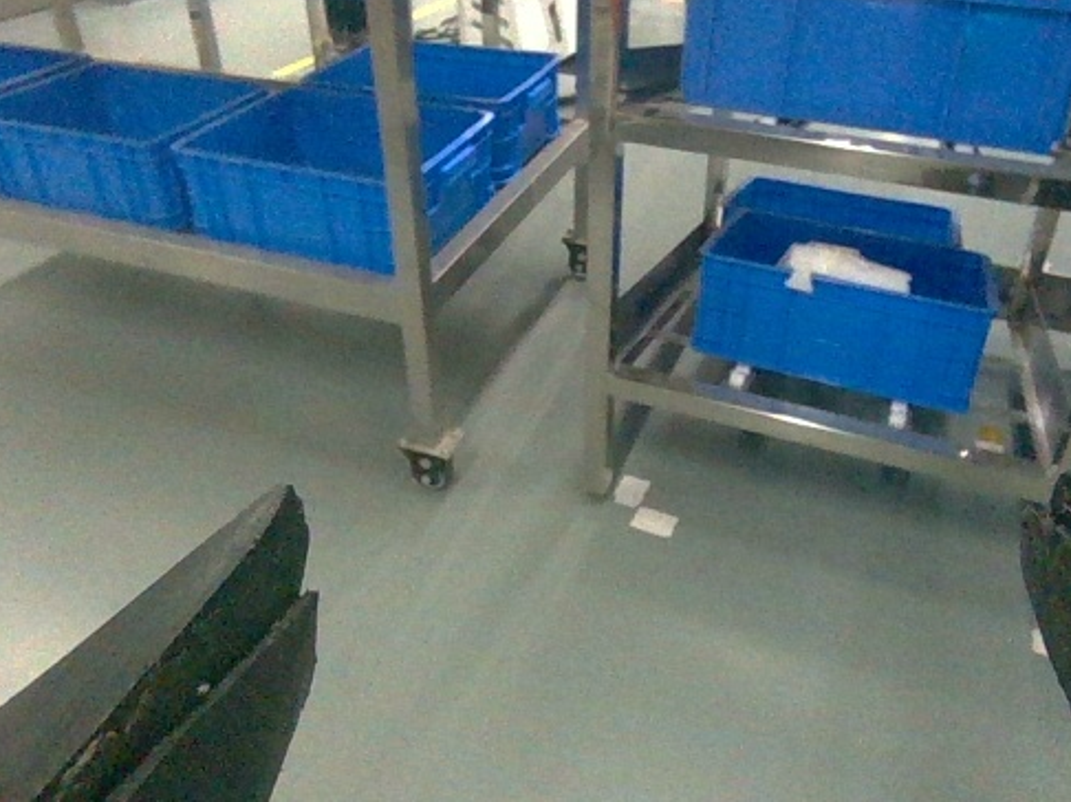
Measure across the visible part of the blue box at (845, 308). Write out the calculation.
Actual span ≈ 41.1 cm
Opposite edges: (701, 280), (986, 337)
Apparent span = √((986 - 701)² + (337 - 280)²) = 291 px
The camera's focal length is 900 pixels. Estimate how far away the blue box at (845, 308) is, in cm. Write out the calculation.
Distance from the camera = focal length × actual span / apparent span = 900 × 41.1 / 291 = 127.1 cm
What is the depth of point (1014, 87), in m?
1.019
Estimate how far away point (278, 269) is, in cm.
138.8
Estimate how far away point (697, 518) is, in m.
1.469
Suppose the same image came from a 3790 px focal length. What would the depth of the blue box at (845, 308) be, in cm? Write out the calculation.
Distance from the camera = focal length × actual span / apparent span = 3790 × 41.1 / 291 = 535.3 cm
